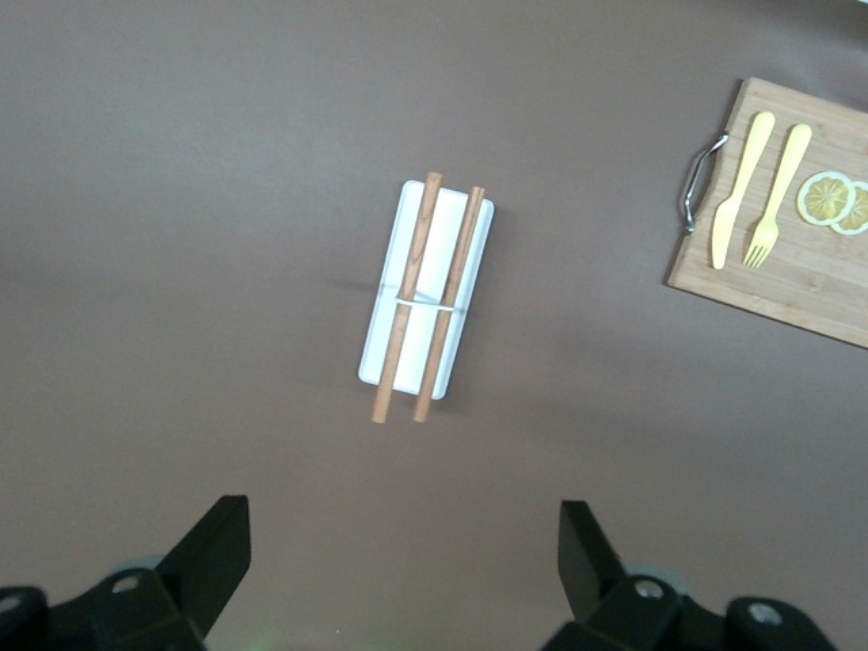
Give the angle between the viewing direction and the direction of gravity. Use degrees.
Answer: 9 degrees.
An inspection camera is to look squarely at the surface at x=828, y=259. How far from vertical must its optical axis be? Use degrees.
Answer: 2 degrees.
